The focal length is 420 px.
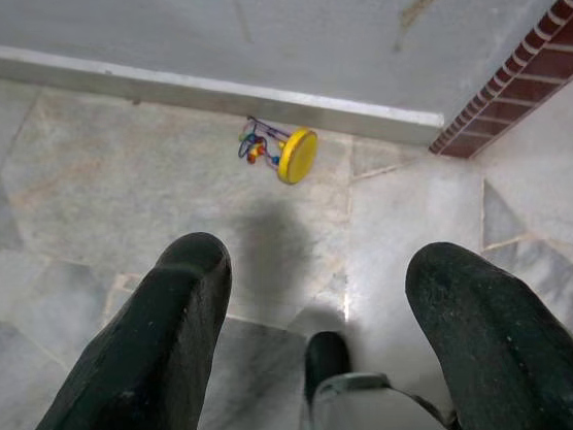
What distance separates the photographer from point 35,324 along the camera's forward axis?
67.5cm

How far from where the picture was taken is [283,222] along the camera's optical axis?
675 millimetres

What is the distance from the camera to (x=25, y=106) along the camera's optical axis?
0.738m

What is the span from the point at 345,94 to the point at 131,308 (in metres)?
0.557

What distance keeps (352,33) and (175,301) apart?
0.438 meters

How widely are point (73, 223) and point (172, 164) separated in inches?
7.48

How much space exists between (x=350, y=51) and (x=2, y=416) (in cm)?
74.0

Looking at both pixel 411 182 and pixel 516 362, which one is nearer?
pixel 516 362

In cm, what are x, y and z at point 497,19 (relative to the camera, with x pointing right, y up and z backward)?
(19.0, 17.7, -38.0)

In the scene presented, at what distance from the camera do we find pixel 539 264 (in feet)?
2.111

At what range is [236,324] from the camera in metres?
0.652

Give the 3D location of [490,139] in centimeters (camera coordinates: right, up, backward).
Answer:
(28.2, 10.4, -58.1)

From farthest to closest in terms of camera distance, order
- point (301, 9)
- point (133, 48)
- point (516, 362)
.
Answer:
1. point (133, 48)
2. point (301, 9)
3. point (516, 362)

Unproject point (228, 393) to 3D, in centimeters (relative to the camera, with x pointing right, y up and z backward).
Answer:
(-8.9, -27.1, -63.5)

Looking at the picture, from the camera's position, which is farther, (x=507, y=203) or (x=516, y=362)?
(x=507, y=203)

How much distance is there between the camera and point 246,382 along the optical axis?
637 mm

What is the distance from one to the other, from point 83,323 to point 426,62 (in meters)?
0.621

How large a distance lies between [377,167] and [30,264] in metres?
0.588

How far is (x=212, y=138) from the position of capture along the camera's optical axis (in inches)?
27.67

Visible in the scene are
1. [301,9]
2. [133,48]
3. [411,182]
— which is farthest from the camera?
[411,182]

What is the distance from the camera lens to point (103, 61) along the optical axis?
63.3cm

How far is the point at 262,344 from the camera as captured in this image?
0.645 metres

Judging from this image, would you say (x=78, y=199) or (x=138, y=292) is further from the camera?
(x=78, y=199)
